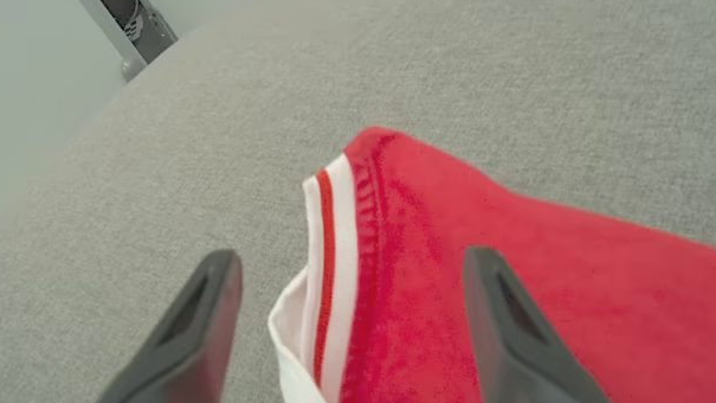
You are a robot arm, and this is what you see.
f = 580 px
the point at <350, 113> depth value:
313 millimeters
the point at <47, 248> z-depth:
358 millimeters
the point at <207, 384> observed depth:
86 millimeters
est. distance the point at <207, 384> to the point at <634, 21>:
266 millimeters
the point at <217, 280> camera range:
98 millimeters
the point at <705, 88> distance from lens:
227 millimeters
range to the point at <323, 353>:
166 millimeters
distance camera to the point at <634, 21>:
276 millimeters
